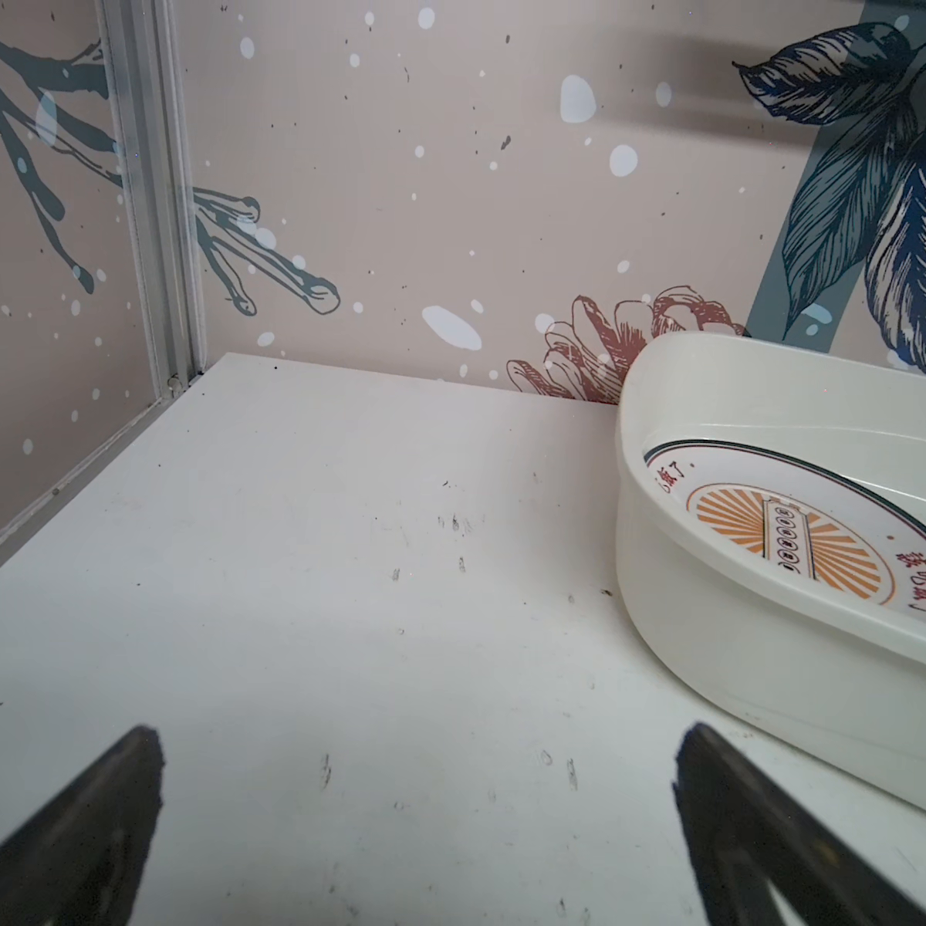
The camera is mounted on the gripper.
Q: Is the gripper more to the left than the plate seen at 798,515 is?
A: yep
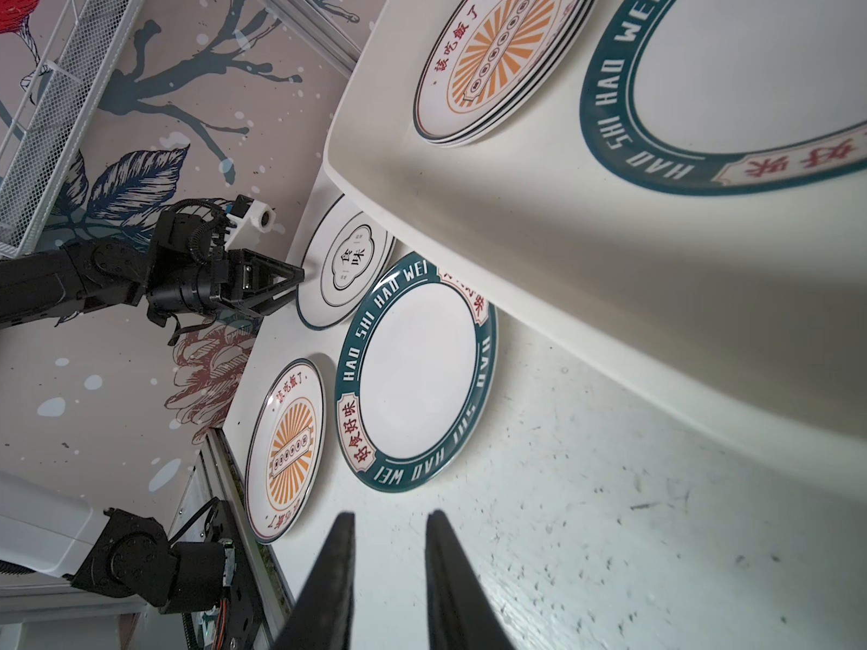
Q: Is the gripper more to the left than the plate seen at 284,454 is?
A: nope
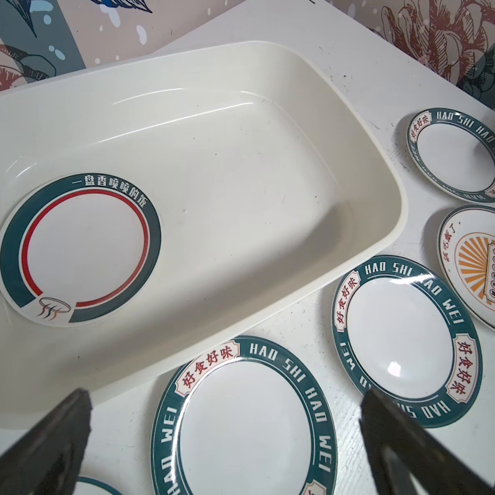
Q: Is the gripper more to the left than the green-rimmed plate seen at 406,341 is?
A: yep
